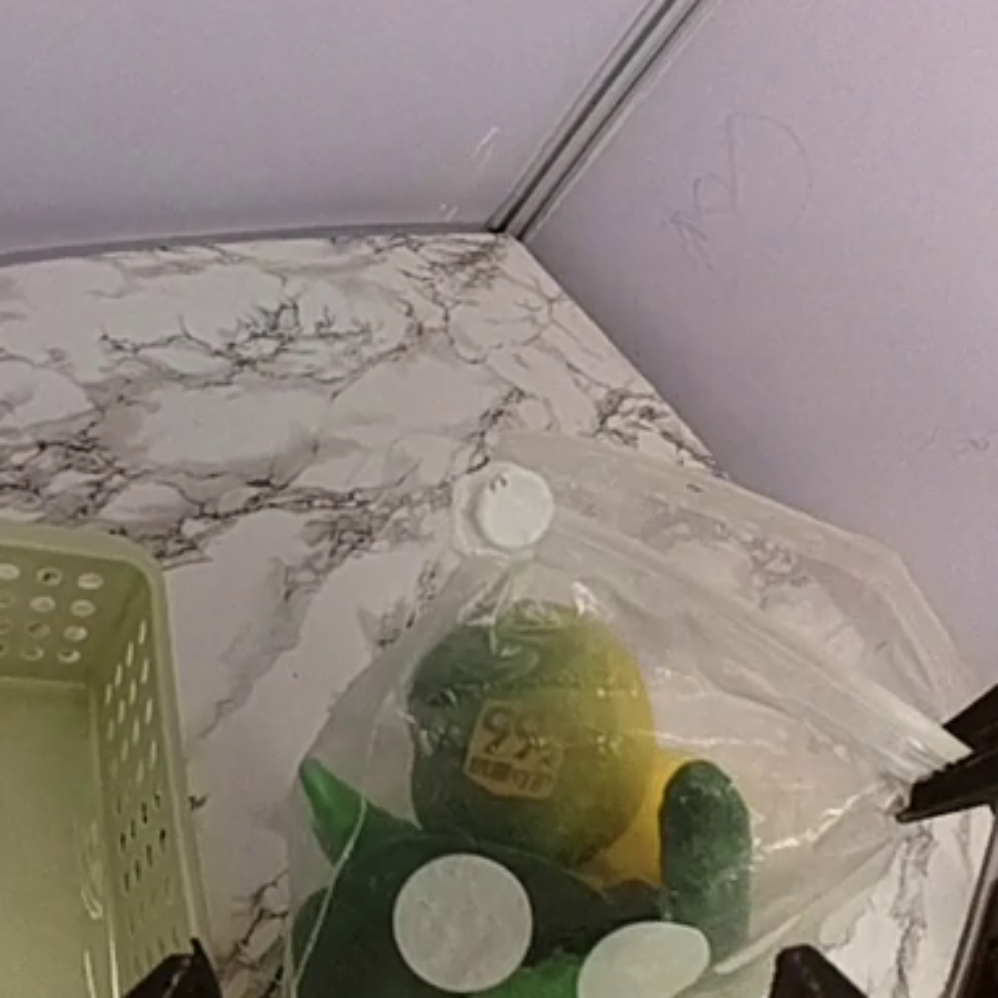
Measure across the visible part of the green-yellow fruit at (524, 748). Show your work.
True size: about 4.9 cm
Edge pixels: (500, 842), (562, 607)
Apparent size = sqrt((562 - 500)^2 + (842 - 607)^2) = 243 px
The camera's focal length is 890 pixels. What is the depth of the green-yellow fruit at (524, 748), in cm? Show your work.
Distance from the camera = focal length * true size / apparent size = 890 * 4.9 / 243 = 17.9 cm
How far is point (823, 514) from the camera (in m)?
0.743
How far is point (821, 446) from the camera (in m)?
0.730
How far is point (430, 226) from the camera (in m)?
0.743
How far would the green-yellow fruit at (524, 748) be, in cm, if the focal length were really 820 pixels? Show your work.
Distance from the camera = focal length * true size / apparent size = 820 * 4.9 / 243 = 16.5 cm
